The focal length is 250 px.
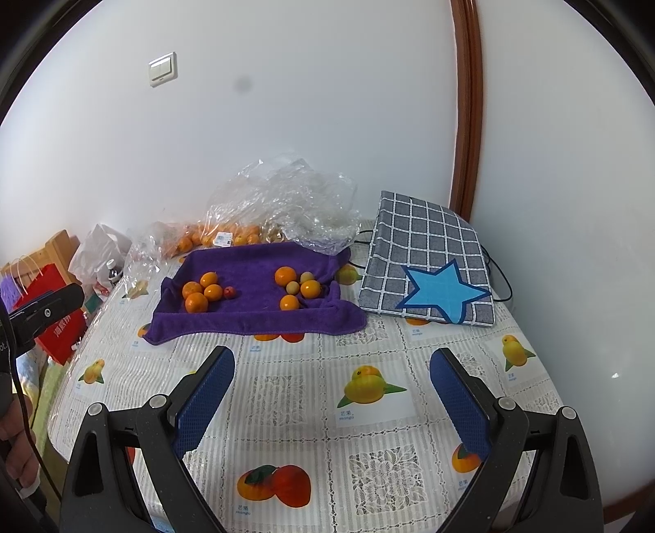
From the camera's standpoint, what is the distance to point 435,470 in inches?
8.12

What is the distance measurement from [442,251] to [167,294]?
0.559 meters

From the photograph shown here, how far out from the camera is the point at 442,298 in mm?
400

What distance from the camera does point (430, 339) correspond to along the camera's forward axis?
14.27 inches

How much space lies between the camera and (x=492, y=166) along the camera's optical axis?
0.500 m

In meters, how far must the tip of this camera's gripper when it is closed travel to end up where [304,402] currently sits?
0.204

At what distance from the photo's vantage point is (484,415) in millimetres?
62

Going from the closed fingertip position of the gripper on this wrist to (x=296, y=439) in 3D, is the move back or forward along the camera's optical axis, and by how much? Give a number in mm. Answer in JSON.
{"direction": "forward", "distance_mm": 123}

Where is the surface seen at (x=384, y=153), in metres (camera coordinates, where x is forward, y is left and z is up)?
(0.604, -0.138, 0.335)

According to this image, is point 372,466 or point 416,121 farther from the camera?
point 416,121

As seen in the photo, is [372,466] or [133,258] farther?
[133,258]

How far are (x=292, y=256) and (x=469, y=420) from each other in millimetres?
494

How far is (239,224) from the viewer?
0.605 meters

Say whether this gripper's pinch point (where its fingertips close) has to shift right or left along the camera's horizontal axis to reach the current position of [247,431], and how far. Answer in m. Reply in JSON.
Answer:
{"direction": "left", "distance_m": 0.105}

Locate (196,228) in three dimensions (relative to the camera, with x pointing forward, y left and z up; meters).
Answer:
(0.628, 0.385, 0.144)

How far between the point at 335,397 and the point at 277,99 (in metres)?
0.643

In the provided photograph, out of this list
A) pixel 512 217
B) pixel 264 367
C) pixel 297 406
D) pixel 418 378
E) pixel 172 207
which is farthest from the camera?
pixel 172 207

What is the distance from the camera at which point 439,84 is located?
47.7 cm

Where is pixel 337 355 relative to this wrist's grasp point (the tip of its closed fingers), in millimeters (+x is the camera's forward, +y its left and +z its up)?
(223, -6, -72)

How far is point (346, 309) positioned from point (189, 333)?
0.275m

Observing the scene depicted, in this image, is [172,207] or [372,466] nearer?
[372,466]

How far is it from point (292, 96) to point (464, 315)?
2.001 ft

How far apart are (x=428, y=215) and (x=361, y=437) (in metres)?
0.479

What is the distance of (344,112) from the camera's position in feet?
1.750

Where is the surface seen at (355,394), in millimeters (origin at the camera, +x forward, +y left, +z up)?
(299, -29, -147)

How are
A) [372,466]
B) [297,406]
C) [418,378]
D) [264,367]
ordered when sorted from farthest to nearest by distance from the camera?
[264,367], [418,378], [297,406], [372,466]

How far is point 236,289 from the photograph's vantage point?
466 millimetres
